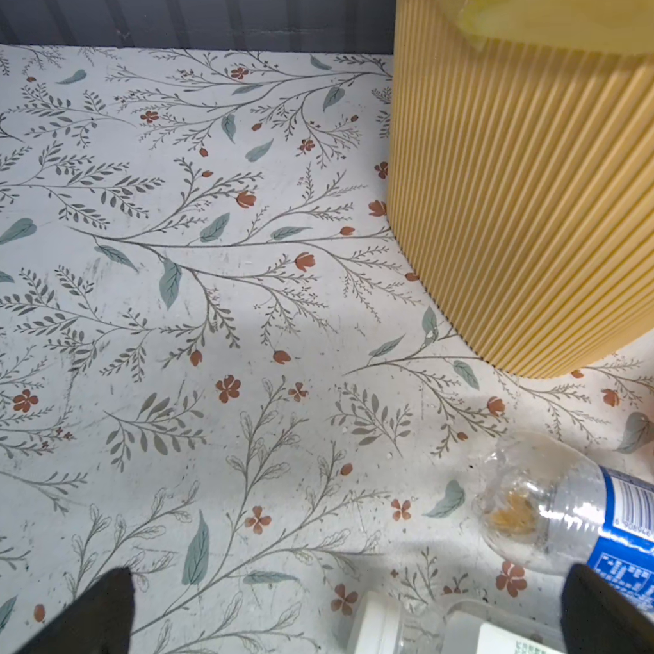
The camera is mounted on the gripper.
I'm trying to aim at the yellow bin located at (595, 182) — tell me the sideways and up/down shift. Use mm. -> right 88, up 68
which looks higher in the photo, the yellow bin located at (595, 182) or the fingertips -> the yellow bin located at (595, 182)
